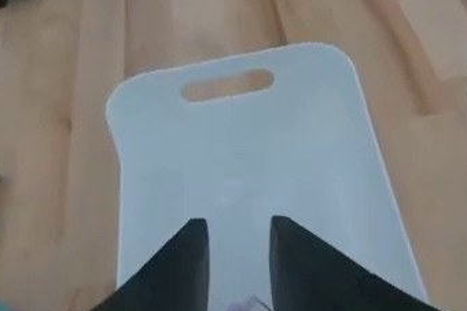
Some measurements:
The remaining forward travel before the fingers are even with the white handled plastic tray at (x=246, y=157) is 18.9 cm.
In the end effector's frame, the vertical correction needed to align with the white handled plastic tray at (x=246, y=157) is 4.9 cm down.
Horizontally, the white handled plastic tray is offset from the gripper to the right.
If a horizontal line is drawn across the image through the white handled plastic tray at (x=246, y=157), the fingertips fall below it.
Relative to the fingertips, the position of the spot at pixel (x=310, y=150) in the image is higher.
